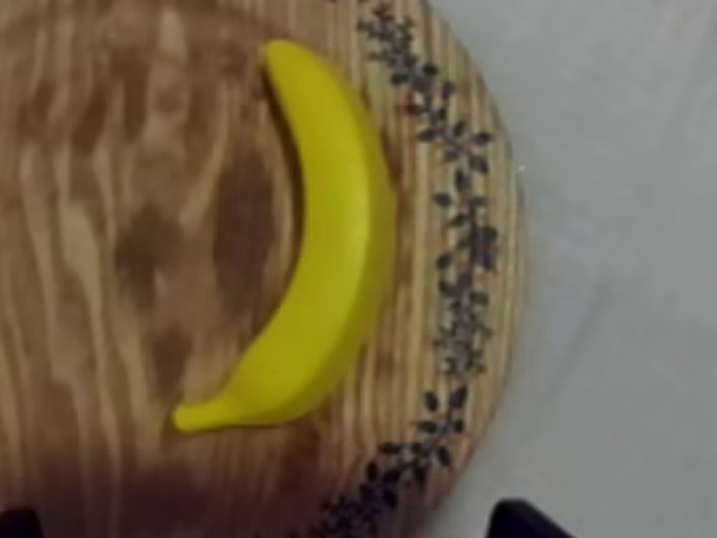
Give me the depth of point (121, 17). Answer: That's 13.4 inches.
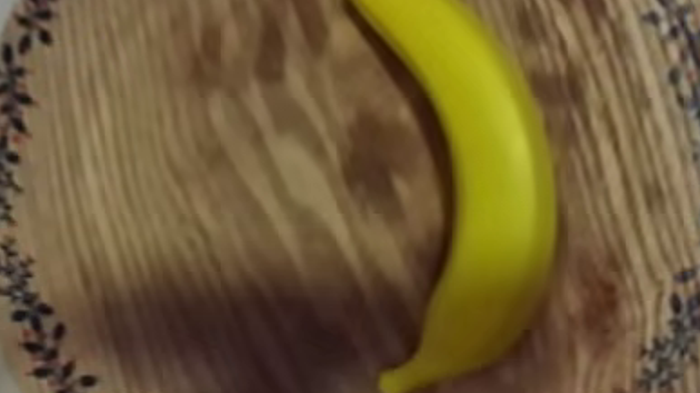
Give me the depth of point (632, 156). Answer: That's 9.8 inches.
